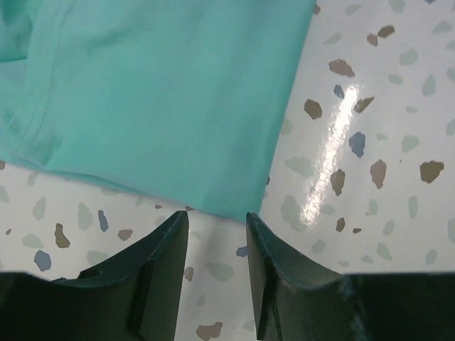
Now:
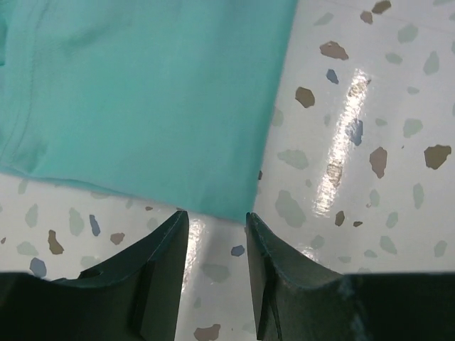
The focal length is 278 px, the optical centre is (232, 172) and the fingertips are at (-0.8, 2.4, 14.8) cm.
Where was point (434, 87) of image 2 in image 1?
[431, 108]
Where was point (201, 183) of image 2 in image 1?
[212, 185]
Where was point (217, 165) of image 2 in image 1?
[228, 168]
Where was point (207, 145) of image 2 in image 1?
[220, 148]
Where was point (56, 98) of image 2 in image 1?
[75, 94]
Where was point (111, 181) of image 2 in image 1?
[123, 177]
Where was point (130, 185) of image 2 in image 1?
[143, 183]
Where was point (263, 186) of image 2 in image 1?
[270, 190]
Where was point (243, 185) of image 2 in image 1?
[252, 188]
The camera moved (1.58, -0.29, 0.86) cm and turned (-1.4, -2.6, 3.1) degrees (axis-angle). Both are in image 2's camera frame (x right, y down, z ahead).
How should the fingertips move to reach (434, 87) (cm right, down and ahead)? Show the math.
In image 1: (431, 108)
Lens distortion: small
Corrected for the turn = (431, 108) rotated by (1.4, 2.6, -3.1) degrees = (448, 87)
Shift in x = 448 - 434 = 14 px
Pixels from centre = 448 - 232 = 216 px
Depth = (focal length * move right - pixels from centre * move ahead) / shift = (278 * 1.58 - 216 * 0.86) / 14 = (439.24 - 185.76) / 14 = 253.48 / 14 = 18.1 cm
Right of the camera: about 13.4 cm
Down from the camera: about -5.6 cm
Offset = (right, down, depth) - fingertips = (13.4, -5.6, 18.1) - (-0.8, 2.4, 14.8) = (14.2, -8.0, 3.3) cm
If I closed now, would that point be between the fingertips? no
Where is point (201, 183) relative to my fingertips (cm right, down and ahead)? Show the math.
In image 1: (212, 185)
Lens distortion: small
Corrected for the turn = (212, 185) rotated by (1.4, 2.6, -3.1) degrees = (225, 179)
Shift in x = 225 - 201 = 24 px
Pixels from centre = 225 - 232 = -7 px
Depth = (focal length * move right - pixels from centre * move ahead) / shift = (278 * 1.58 - (-7) * 0.86) / 24 = (439.24 - (-6.02)) / 24 = 445.26 / 24 = 18.6 cm
Right of the camera = (x - centre x) * depth / focal length = (201 - 232) * 18.6 / 278 = -2.1 cm
Down from the camera = (y - centre y) * depth / focal length = (183 - 172) * 18.6 / 278 = 0.7 cm
Offset = (right, down, depth) - fingertips = (-2.1, 0.7, 18.6) - (-0.8, 2.4, 14.8) = (-1.3, -1.7, 3.8) cm
If I closed now, would that point be between the fingertips? no
